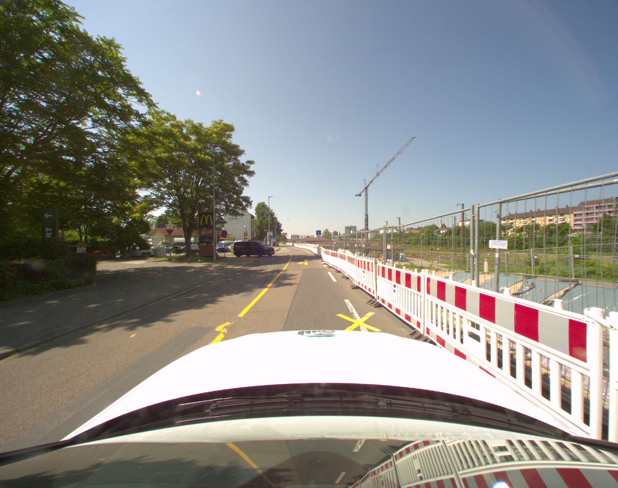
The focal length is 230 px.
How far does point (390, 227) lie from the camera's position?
6.05 metres

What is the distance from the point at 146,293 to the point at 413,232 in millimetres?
8332

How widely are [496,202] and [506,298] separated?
1586 centimetres

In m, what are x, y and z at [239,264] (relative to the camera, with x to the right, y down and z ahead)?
(-5.88, 1.68, 18.30)

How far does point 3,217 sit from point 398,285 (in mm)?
15303

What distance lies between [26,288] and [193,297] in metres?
4.44

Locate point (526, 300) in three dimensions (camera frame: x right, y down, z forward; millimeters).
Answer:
(11590, 3079, 12561)

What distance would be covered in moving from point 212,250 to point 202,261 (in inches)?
101

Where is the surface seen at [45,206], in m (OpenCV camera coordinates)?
(-12.20, -1.64, 10.52)

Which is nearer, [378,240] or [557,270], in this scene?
[378,240]

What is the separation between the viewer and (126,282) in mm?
9626

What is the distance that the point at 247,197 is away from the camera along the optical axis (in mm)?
25155

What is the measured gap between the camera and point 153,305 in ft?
21.4

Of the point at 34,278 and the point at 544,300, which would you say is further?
the point at 544,300

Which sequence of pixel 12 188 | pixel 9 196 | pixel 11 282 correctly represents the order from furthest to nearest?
pixel 12 188, pixel 9 196, pixel 11 282

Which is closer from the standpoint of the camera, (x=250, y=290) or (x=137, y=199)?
(x=250, y=290)

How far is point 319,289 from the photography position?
25.3 ft

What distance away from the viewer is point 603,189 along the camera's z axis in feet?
5.60

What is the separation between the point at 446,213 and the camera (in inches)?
142

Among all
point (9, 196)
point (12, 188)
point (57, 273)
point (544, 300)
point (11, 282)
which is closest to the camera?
point (11, 282)

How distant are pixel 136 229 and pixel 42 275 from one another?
921 inches

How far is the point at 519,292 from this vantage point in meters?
13.5

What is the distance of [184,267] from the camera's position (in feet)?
50.4
